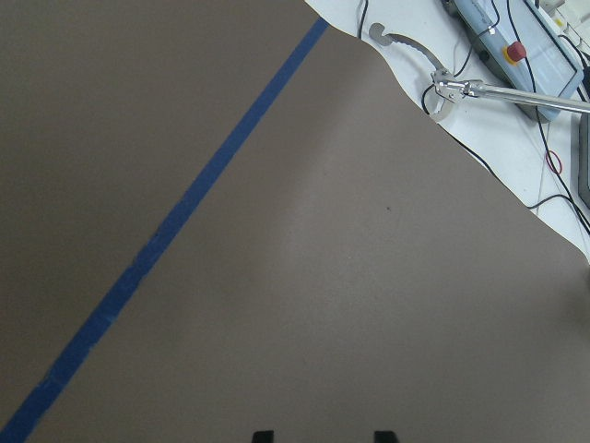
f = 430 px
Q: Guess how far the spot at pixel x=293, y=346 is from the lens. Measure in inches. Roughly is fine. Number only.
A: 10
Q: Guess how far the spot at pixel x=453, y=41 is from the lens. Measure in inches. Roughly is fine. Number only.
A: 26
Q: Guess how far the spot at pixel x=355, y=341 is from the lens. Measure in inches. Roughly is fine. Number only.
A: 11
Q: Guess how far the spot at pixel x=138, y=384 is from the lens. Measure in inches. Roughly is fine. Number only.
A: 8
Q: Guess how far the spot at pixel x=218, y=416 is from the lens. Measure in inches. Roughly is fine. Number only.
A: 9
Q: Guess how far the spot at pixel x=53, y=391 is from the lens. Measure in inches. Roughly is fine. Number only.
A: 7
